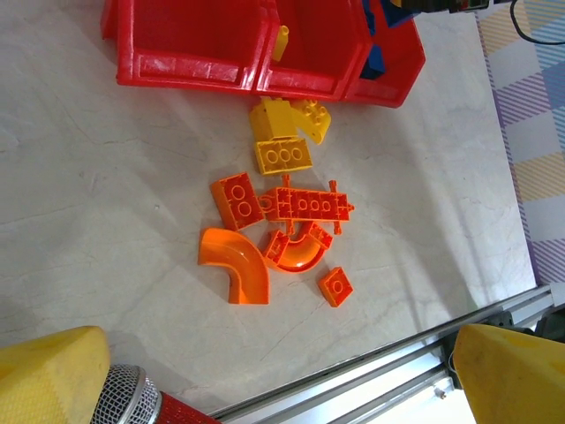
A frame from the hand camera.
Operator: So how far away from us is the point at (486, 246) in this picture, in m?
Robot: Approximately 0.601 meters.
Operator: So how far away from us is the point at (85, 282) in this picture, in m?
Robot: Approximately 0.251 meters.
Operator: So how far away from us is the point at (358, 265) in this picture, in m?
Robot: Approximately 0.413 meters.
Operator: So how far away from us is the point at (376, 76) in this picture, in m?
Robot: Approximately 0.465 meters.
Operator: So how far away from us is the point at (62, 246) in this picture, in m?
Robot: Approximately 0.247 meters.
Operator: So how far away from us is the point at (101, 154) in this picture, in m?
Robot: Approximately 0.274 meters.
